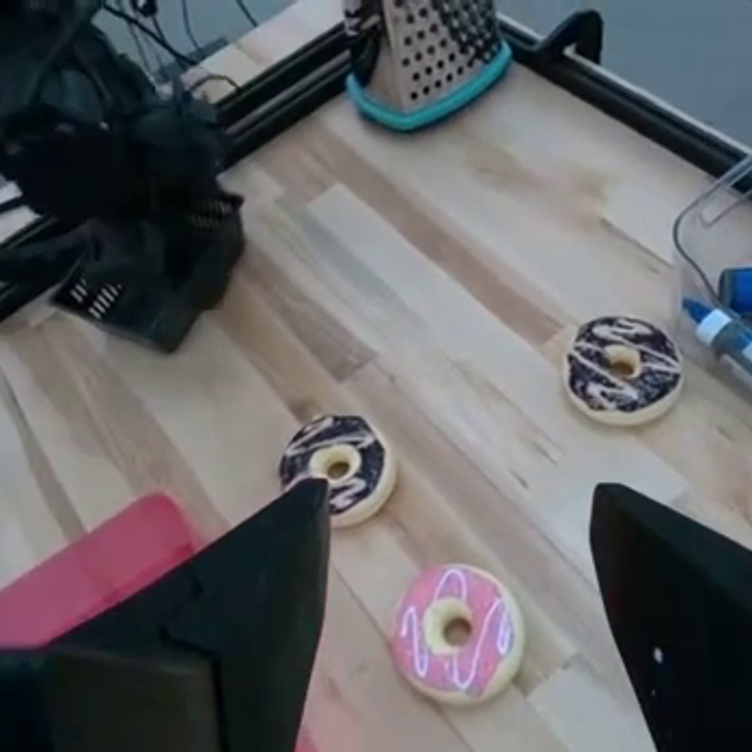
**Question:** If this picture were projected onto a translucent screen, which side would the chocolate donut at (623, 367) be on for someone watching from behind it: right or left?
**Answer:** Left

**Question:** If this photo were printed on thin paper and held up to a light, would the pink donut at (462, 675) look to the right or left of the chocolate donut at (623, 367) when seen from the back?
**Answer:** Right

